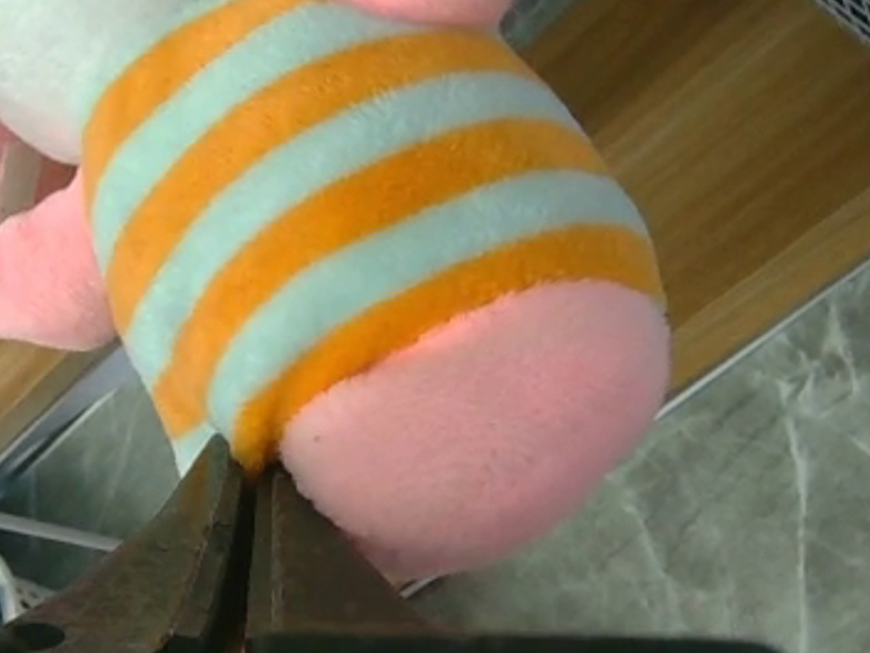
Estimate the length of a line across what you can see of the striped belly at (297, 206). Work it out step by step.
True span ~ 6.9 cm
Opposite edges: (106, 287), (555, 97)
Span in the image = sqrt((555 - 106)**2 + (287 - 97)**2) = 488 px
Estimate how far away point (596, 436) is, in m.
0.124
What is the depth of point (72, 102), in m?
0.148
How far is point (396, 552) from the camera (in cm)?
12.3
